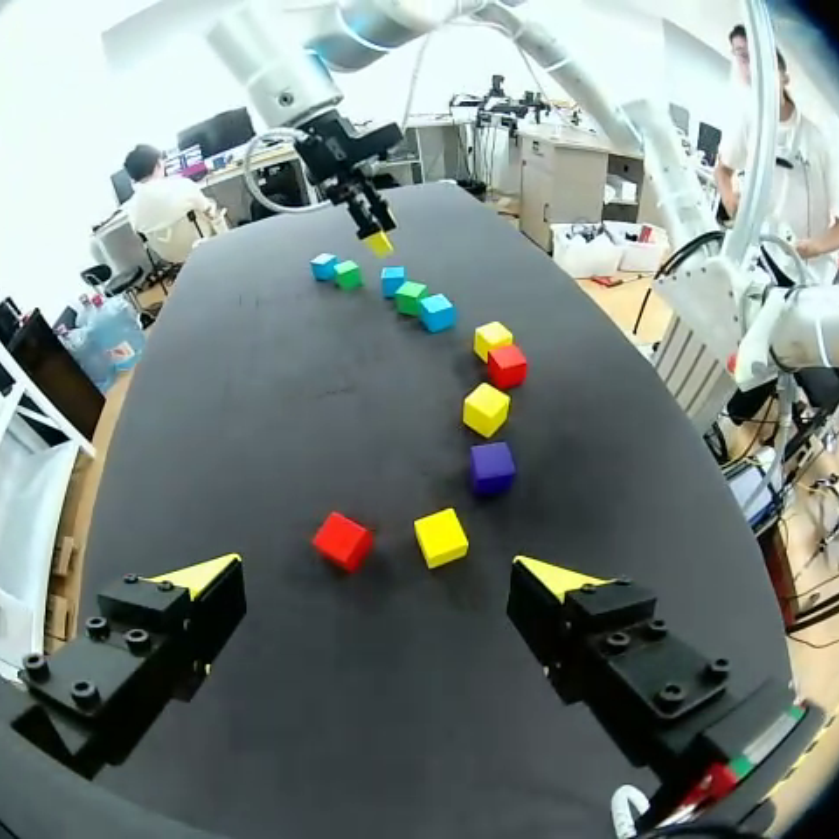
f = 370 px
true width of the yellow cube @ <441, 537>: 32 mm
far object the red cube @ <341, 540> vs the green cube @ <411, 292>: The green cube
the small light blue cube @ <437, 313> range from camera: 400 mm
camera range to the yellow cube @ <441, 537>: 246 mm
